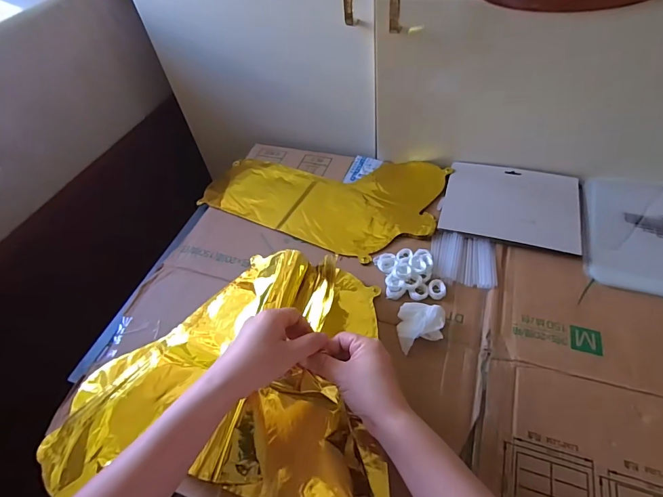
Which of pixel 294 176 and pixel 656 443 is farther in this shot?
pixel 294 176

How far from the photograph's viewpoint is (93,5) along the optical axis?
0.779 meters

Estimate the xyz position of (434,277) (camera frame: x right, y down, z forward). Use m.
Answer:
(0.142, 0.041, 0.531)

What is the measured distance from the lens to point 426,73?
651 millimetres

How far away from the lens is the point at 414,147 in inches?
27.72

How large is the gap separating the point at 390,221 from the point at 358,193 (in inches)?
3.41

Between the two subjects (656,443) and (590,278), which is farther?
(590,278)

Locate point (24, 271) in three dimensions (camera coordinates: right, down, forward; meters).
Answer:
(-0.671, 0.051, 0.843)

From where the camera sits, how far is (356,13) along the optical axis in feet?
1.831

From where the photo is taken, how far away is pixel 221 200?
689mm

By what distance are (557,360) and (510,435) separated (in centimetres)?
10.8

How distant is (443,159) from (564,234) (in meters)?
0.239

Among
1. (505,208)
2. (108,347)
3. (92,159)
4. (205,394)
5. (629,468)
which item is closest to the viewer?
(205,394)

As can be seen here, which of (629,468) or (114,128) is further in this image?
(114,128)

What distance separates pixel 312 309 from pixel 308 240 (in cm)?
13.8

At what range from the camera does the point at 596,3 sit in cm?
46.0

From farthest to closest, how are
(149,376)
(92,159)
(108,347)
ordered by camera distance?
(92,159)
(108,347)
(149,376)

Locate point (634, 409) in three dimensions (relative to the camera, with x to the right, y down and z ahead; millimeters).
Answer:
(325, 173, 414)

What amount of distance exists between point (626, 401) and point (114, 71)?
1.080 meters

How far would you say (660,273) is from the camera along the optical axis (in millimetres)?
513

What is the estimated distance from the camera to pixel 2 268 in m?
0.791

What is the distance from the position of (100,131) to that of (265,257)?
0.611 m

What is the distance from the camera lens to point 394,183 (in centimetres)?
66.6
